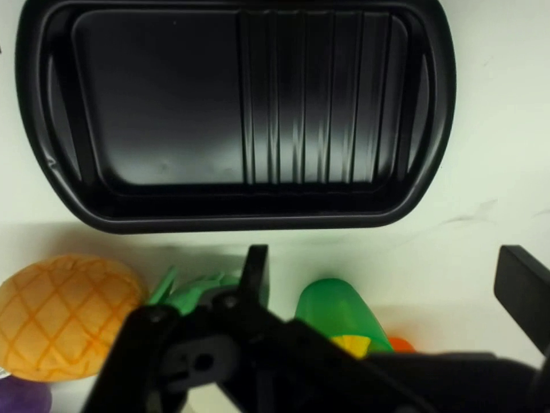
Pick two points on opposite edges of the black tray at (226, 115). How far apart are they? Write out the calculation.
True size ≈ 26.4 cm
Opposite edges: (22, 116), (452, 116)
Apparent size = 452 - 22 = 430 px
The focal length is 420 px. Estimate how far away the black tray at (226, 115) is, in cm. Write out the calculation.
Depth = focal length * true size / apparent size = 420 * 26.4 / 430 = 25.8 cm
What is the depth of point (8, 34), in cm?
25.9
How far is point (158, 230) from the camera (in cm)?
28.3
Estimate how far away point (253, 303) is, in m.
0.117
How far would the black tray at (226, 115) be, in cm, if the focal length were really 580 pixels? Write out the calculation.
Depth = focal length * true size / apparent size = 580 * 26.4 / 430 = 35.6 cm
